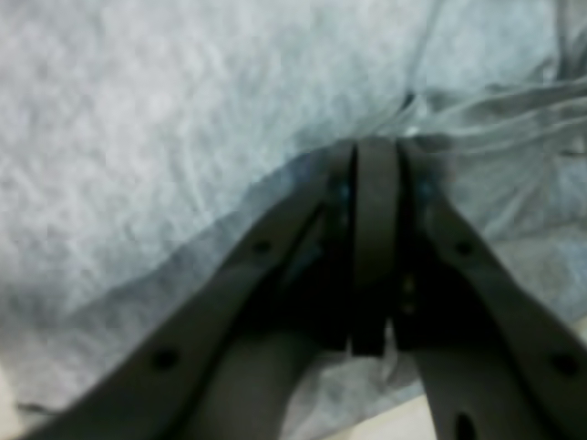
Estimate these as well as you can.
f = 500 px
Assess if point (x=426, y=218) is at a larger distance from the camera than the T-shirt seen at (x=149, y=62).
=> Nope
What's the distance to point (x=15, y=77) from the camera position? Answer in a sentence.
=> Point (x=15, y=77) lies at roughly 13.3 centimetres from the camera.
Estimate the camera's range to point (x=478, y=110). Answer in a sentence.
=> Point (x=478, y=110) sits 13.3 centimetres from the camera.
